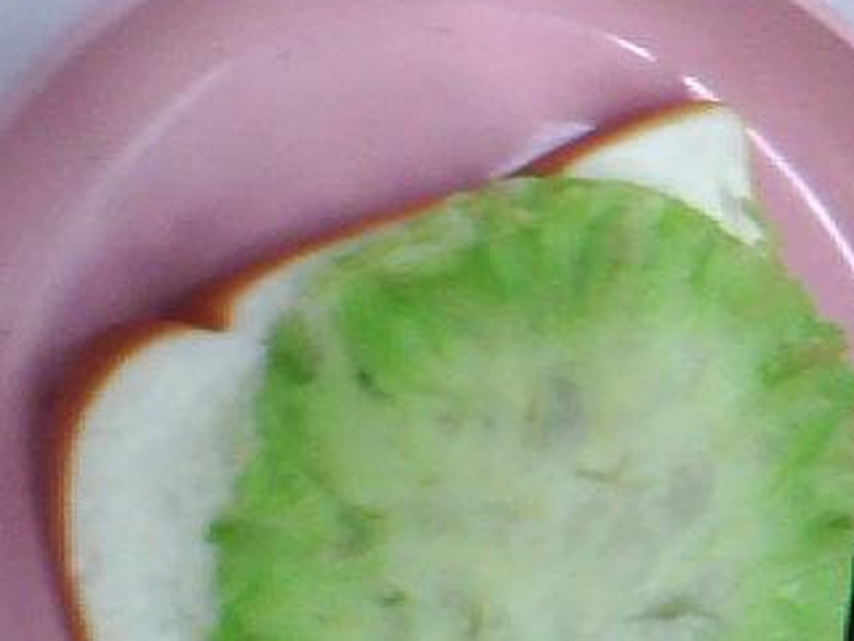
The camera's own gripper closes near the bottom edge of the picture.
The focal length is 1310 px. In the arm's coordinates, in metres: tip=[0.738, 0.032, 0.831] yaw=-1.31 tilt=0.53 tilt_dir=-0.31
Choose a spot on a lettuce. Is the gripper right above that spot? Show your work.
Lettuce: at (552, 538)
Going straight down, the gripper lands at: (237, 542)
Error right in the image ≈ 0.049 m
Error up in the image ≈ -0.001 m
Image right, in the arm's axes = (cos(yaw), sin(yaw)) = (cos(-1.31), sin(-1.31)) = (0.258, -0.966)
Image up, in the arm's axes = (-sin(yaw), cos(yaw)) = (0.966, 0.258)
Move = error right · image right + error up · image up = 0.049 · (0.258, -0.966) + (-0.001) · (0.966, 0.258) = (0.012, -0.048) m
New position = tip + move = (0.738, 0.032) + (0.012, -0.048) = (0.750, -0.016) m
Distance to move = √(0.012² + (-0.048)²) = 0.049 m
Lined up (within 0.02 m)? 0.049 ≥ 0.02, so no
